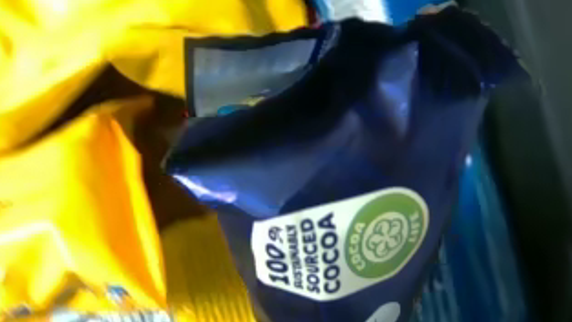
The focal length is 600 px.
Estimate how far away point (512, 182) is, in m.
0.176
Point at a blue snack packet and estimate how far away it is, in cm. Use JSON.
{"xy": [324, 169], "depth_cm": 5.4}
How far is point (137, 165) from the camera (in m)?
0.154
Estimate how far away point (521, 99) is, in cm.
16.9
